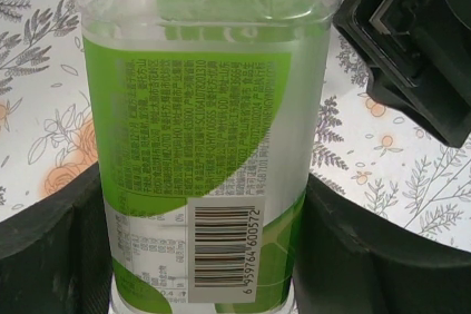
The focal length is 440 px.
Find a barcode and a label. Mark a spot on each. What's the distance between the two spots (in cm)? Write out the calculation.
Barcode: pixel (227, 231), depth ≈ 9.9 cm
Label: pixel (185, 117), depth ≈ 8.7 cm
Offset in the image plane ≈ 2.8 cm
Depth offset = 9.9 - 8.7 = 1.2 cm
Total distance = sqrt(offset in the image plane^2 + depth offset^2) = sqrt(2.8^2 + 1.2^2) = 3.0 cm
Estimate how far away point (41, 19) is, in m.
0.30
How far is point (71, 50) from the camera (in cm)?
29.9
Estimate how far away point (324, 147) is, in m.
0.32
